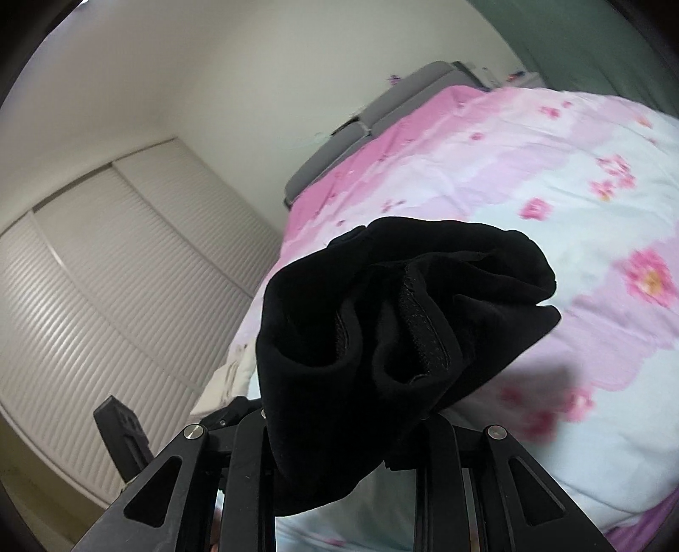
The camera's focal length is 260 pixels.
How far back from the lens is the point at [205, 250]? Round it. -> 183 cm
Would you say the bed at [551, 191] lies more than 20 cm from where the camera is? -> Yes
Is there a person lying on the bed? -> No, nobody is lying on the bed.
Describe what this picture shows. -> A black two-fingered gripper holds a bunched-up piece of black cloth in front of a bed with a floral cover, with slatted white closet doors to the left.
Depth estimate for the point at [303, 85], please. Round it. -> 173 cm
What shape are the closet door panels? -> They are tall rectangles.
